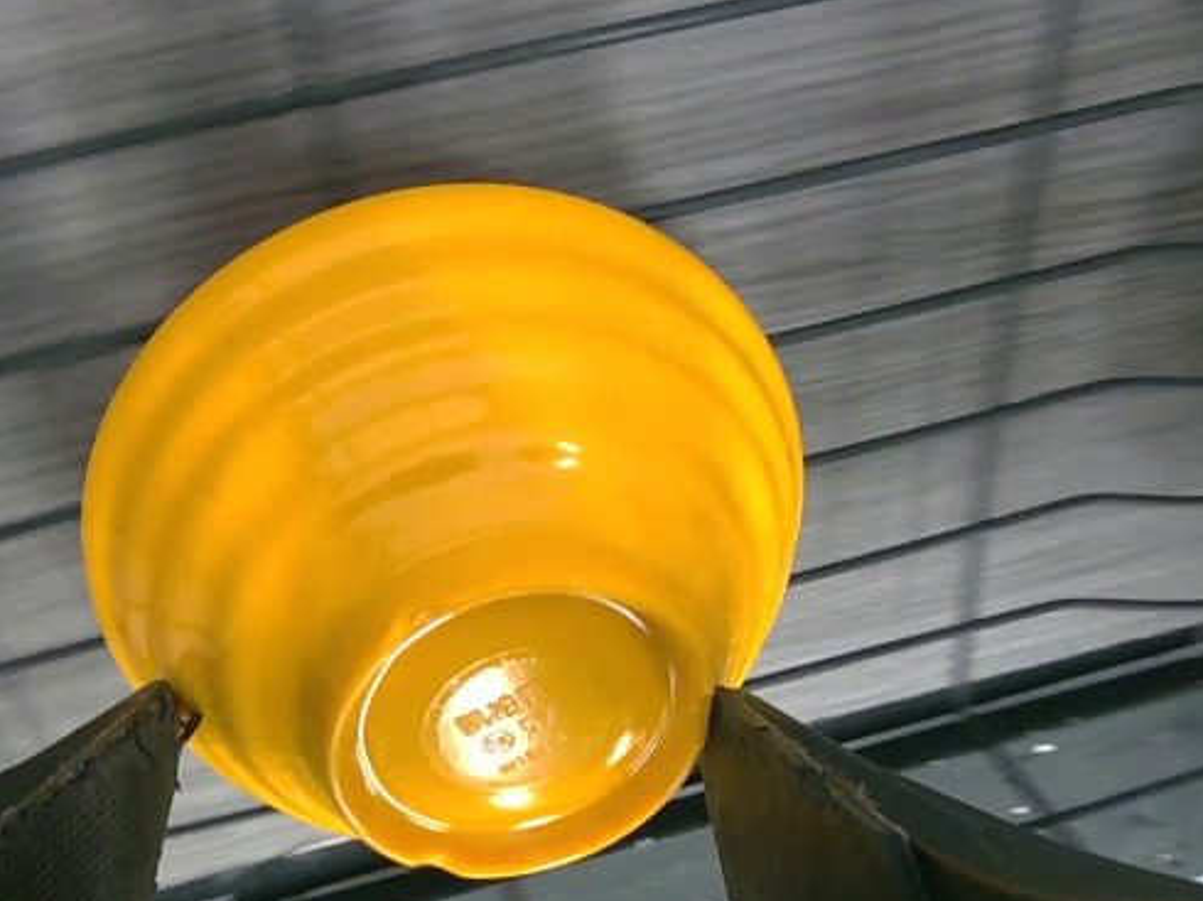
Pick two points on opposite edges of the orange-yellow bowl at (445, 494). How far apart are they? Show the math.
True size: about 10.0 cm
Edge pixels: (291, 814), (597, 203)
Apparent size = sqrt((597 - 291)^2 + (814 - 203)^2) = 683 px
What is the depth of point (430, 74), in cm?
15.2
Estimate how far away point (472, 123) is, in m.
0.158
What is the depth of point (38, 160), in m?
0.148
